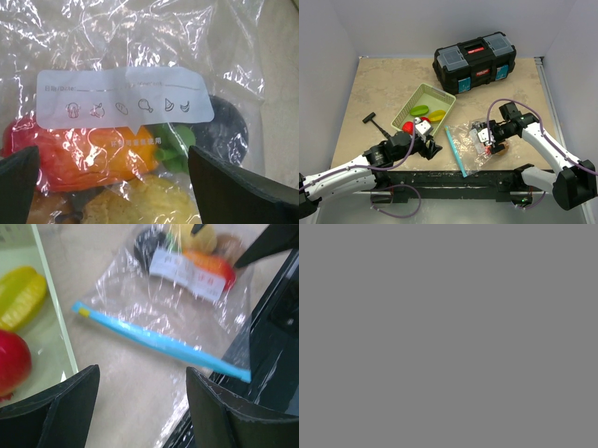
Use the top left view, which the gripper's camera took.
The distance from the fingertips to the zip-top bag @ <96, 23> is 118 millimeters.
Horizontally, the fake food @ <87, 158> is offset from the gripper to the left.
